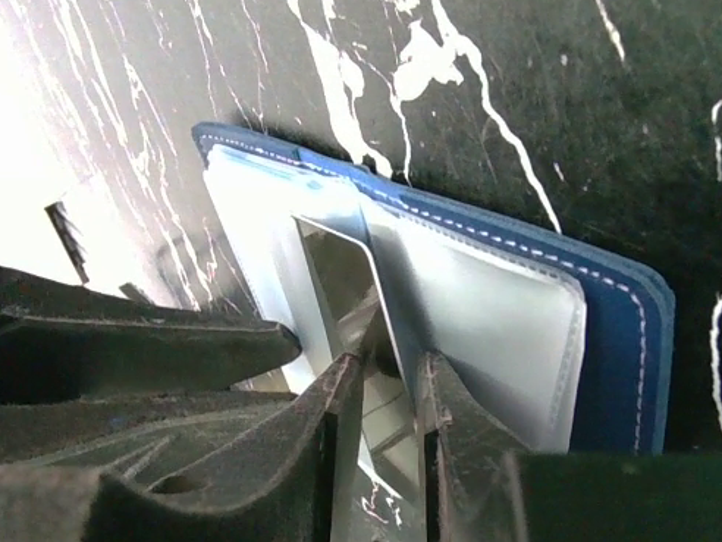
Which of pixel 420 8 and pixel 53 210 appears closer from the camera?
pixel 420 8

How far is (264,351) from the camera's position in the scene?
7.55 inches

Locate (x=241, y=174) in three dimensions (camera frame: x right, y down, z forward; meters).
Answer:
(-0.032, -0.026, 0.179)

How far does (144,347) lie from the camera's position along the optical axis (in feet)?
0.590

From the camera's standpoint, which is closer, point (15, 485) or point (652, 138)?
point (15, 485)

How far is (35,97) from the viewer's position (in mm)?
473

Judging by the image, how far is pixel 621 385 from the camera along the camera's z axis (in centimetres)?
10.0

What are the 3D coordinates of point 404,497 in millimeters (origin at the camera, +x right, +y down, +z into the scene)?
(15, 77, 214)

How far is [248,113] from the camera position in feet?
0.599

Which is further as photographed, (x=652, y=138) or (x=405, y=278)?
(x=405, y=278)

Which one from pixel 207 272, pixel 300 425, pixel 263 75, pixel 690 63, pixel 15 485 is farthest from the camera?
pixel 207 272

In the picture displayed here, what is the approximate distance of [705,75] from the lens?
0.232ft

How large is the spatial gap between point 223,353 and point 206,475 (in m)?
0.116

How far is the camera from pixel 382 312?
0.151 meters

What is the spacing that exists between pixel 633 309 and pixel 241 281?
0.194m

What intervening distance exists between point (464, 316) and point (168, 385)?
4.19 inches

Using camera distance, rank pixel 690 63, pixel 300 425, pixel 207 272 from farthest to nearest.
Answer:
pixel 207 272 > pixel 300 425 > pixel 690 63

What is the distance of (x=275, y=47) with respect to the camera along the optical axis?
0.501 feet

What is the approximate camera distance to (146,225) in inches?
14.42

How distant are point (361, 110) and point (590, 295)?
6.3 cm

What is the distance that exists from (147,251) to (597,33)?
352 millimetres

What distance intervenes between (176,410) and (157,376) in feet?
0.102

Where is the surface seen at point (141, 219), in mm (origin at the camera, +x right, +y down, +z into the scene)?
(-121, -28, 368)
